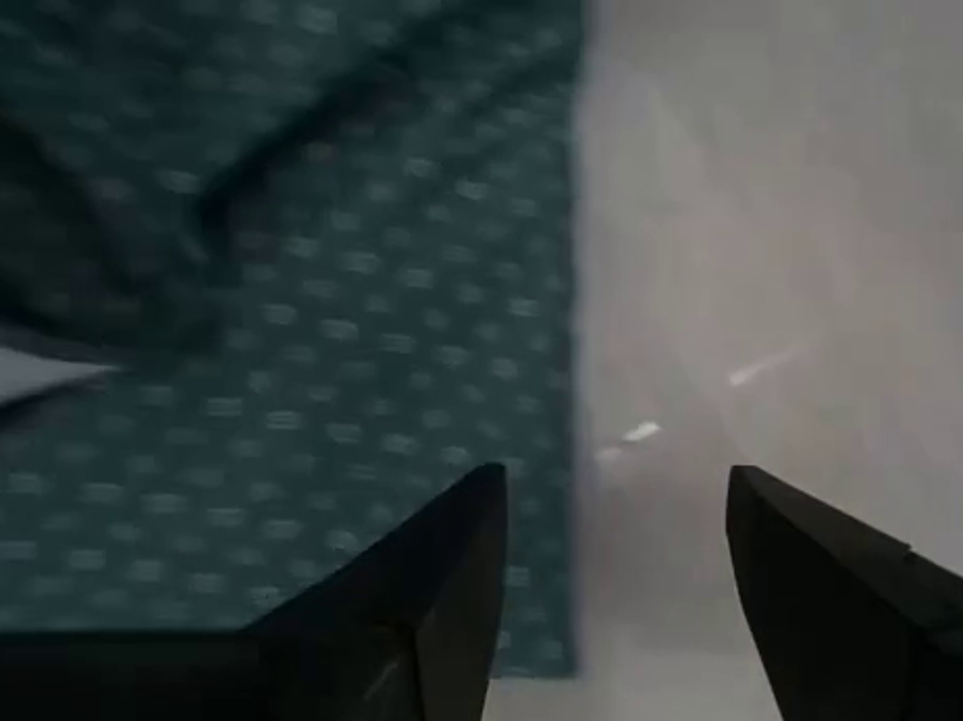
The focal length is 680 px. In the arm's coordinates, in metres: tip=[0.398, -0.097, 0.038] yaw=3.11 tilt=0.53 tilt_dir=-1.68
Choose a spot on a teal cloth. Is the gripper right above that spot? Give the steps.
Teal cloth: pixel (302, 152)
Where the gripper would land: (613, 498)
Offset right in the picture ≈ -0.068 m
Offset up in the picture ≈ 0.075 m
Picture right, in the arm's axes = (cos(yaw), sin(yaw)) = (cos(3.11), sin(3.11)) = (-1.000, 0.032)
Picture up, in the arm's axes = (-sin(yaw), cos(yaw)) = (-0.032, -1.000)
Move = offset right × picture right + offset up × picture up = -0.068 × (-1.000, 0.032) + 0.075 × (-0.032, -1.000) = (0.066, -0.077) m
Target = tip + move = (0.398, -0.097) + (0.066, -0.077) = (0.464, -0.174) m
Distance to move = √(0.066² + (-0.077)²) = 0.101 m
Lined up (within 0.02 m)? 0.101 ≥ 0.02, so no
